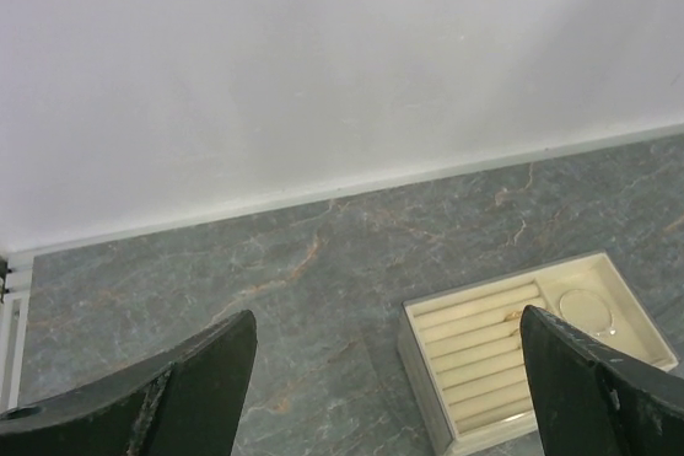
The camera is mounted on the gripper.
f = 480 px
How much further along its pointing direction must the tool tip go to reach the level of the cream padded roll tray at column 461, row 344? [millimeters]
Approx. 151 mm.
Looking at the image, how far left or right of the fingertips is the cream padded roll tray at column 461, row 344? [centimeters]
Right: 6.7 cm.
